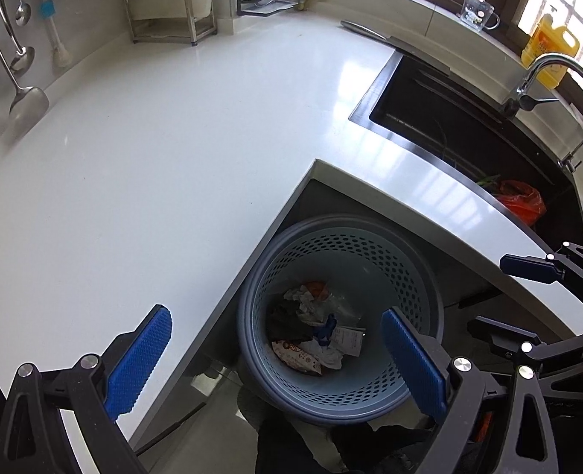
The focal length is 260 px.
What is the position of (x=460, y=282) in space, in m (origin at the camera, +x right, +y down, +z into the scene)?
(0.273, 0.074, 0.352)

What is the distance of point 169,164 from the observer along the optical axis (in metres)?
0.273

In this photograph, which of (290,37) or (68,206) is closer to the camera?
(68,206)

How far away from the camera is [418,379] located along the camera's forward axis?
3.01 inches

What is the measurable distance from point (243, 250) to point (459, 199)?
281 mm

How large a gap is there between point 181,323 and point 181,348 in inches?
0.89

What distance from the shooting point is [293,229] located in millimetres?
324

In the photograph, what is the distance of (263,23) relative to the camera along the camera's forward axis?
0.485 meters

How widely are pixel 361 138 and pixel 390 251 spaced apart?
0.540ft

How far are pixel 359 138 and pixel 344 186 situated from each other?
0.235 ft

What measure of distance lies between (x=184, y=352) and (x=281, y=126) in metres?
0.279

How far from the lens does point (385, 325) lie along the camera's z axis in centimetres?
10.8

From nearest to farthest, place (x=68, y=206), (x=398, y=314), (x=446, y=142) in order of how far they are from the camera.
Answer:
(x=398, y=314) < (x=68, y=206) < (x=446, y=142)

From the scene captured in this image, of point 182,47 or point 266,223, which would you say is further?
point 182,47

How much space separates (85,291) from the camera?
0.660ft

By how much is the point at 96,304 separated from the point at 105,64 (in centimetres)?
55.8

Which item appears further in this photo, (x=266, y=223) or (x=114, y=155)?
(x=114, y=155)

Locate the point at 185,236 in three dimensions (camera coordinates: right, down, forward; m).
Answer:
(-0.102, 0.000, 0.238)

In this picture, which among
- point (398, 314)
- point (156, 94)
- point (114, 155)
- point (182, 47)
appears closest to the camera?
point (398, 314)

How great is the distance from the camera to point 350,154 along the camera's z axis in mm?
302

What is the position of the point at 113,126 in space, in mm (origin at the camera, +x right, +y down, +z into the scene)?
(-262, -165, 298)

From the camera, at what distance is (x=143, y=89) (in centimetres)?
33.9

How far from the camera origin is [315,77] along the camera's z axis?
37.4cm
